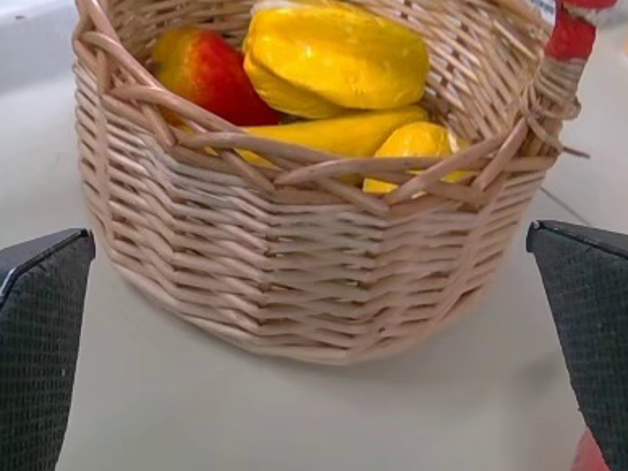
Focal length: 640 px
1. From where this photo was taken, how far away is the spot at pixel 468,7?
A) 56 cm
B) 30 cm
B
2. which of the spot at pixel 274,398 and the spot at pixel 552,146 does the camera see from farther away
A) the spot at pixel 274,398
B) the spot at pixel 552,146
A
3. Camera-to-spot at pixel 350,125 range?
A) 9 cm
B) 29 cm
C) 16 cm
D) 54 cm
B
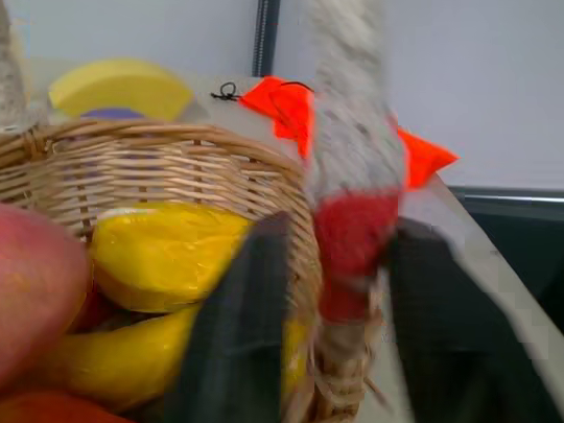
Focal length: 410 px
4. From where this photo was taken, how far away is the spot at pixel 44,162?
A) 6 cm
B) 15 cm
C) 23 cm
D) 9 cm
C
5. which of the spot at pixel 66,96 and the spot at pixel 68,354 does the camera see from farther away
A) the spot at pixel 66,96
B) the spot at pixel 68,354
A
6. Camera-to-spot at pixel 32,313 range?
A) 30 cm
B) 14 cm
B
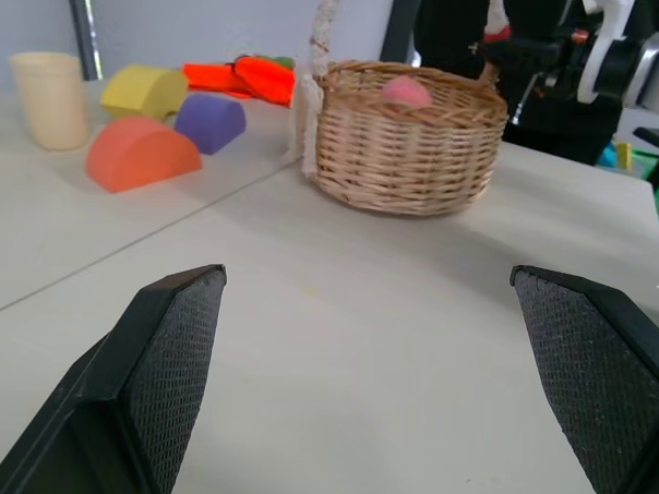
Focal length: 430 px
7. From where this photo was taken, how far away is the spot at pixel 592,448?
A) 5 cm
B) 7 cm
B
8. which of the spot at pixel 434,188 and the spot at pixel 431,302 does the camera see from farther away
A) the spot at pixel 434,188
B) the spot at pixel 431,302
A
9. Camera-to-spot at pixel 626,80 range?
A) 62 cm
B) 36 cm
B
